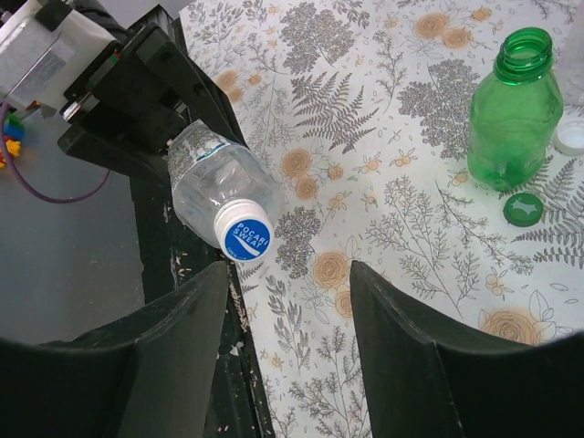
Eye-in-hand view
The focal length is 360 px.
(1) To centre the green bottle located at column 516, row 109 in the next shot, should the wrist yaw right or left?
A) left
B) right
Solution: B
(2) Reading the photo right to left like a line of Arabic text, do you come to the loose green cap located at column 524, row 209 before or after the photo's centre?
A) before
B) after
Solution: A
